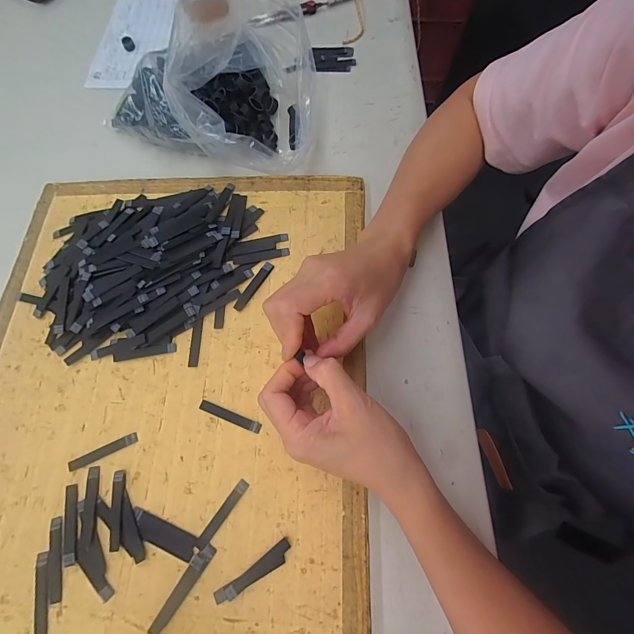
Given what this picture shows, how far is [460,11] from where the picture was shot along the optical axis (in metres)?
1.226

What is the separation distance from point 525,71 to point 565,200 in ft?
0.405

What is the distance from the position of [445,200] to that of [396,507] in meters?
0.287

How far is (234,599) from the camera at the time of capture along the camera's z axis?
10.32 inches

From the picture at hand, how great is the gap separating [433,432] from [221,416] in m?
0.195

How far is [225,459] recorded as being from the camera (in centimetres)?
29.7

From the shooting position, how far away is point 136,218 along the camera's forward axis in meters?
0.378

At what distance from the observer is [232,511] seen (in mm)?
283

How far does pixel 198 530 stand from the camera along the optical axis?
280 mm

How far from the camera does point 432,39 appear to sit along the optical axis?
4.116 ft

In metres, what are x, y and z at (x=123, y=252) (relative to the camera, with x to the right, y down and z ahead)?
(-0.205, -0.068, 0.356)

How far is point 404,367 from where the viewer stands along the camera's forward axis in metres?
0.331

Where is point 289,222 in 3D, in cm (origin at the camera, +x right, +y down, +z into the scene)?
(-3.1, -10.5, 37.5)

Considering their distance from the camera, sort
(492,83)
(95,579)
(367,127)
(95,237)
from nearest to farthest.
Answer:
(95,579) < (492,83) < (95,237) < (367,127)

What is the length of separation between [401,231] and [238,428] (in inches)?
9.14

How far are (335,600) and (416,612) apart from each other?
70mm

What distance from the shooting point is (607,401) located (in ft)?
0.745

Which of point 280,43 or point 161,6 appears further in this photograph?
point 161,6

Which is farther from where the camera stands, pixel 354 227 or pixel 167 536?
pixel 354 227

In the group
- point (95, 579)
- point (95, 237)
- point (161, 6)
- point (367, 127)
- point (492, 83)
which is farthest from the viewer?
point (161, 6)

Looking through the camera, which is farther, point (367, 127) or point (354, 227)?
point (367, 127)

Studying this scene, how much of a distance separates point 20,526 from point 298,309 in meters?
0.308

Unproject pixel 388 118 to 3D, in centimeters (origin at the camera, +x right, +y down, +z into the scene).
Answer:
(9.3, -25.9, 43.8)
